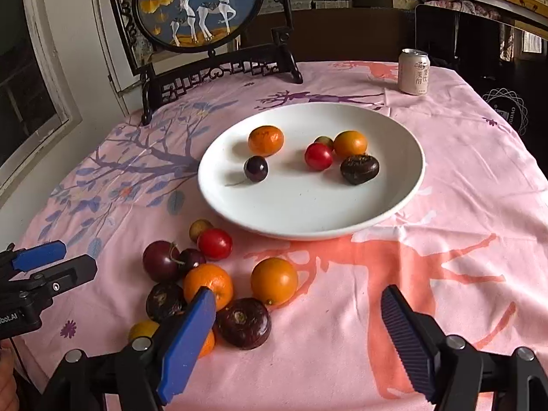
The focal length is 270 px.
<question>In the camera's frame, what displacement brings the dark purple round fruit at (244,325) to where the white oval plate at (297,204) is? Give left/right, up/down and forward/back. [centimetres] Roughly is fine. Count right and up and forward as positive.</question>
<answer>[4, 9, 9]</answer>
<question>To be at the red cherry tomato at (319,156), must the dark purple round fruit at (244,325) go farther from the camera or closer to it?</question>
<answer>farther</answer>
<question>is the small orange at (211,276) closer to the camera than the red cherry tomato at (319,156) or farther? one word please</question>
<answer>closer</answer>
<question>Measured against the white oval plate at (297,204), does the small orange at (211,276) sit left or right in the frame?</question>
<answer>left</answer>
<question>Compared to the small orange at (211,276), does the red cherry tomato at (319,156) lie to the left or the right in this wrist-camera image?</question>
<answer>right</answer>
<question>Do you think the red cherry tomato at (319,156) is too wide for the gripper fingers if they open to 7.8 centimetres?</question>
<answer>nope</answer>
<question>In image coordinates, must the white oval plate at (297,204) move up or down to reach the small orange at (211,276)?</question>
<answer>down</answer>
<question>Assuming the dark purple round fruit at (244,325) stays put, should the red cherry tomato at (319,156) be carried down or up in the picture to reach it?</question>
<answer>down</answer>
